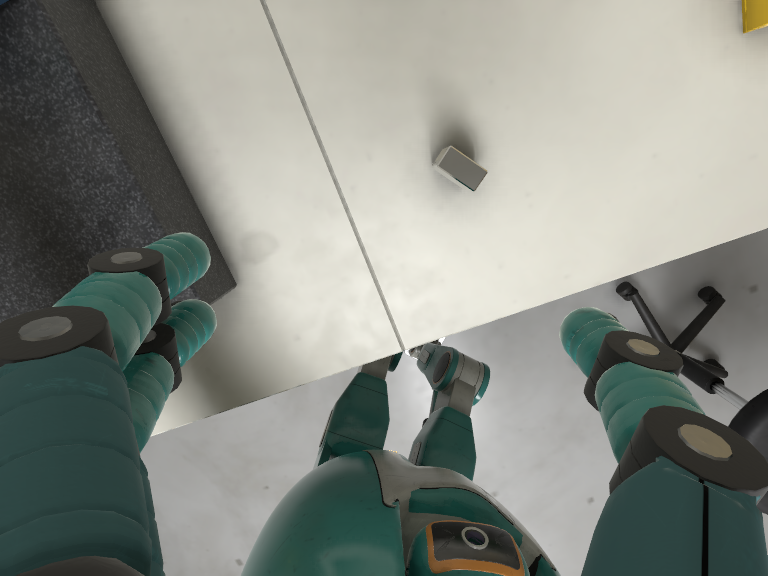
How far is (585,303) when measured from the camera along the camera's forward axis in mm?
1289

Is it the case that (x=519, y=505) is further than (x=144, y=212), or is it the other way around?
(x=519, y=505)

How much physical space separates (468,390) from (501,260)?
1.812 feet

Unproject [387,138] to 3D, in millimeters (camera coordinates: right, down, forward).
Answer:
(3, -128, 339)

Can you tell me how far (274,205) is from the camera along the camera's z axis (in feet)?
1.175

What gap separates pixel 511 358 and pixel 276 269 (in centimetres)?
114.3

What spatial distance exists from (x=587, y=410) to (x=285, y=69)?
1470 mm

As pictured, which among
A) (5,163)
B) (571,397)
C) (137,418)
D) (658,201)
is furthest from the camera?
(571,397)

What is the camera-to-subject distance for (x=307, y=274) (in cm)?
37.5

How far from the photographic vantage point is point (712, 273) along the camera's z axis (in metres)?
1.249

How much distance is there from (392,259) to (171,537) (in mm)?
1849

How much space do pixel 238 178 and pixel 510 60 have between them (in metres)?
0.249

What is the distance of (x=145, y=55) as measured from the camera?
327 mm

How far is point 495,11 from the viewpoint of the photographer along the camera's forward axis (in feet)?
1.020

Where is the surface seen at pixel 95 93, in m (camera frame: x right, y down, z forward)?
(-0.202, -0.136, 0.277)

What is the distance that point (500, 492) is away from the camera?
150.8cm

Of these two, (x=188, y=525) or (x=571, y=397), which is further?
(x=188, y=525)

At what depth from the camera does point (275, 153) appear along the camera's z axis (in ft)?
1.133

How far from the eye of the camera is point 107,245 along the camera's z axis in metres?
0.301

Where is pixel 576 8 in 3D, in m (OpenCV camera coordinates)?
(0.150, -0.218, 0.309)

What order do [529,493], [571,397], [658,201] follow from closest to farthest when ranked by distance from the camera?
[658,201] < [571,397] < [529,493]
